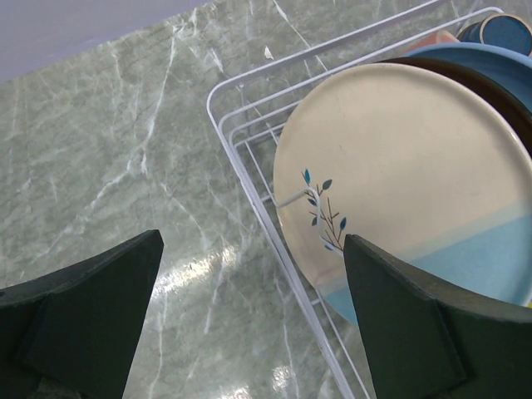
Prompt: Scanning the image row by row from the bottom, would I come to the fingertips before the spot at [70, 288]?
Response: no

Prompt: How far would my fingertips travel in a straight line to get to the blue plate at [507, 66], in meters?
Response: 0.167 meters

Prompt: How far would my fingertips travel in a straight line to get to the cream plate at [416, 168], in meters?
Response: 0.125 meters

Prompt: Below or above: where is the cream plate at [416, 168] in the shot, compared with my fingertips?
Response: above

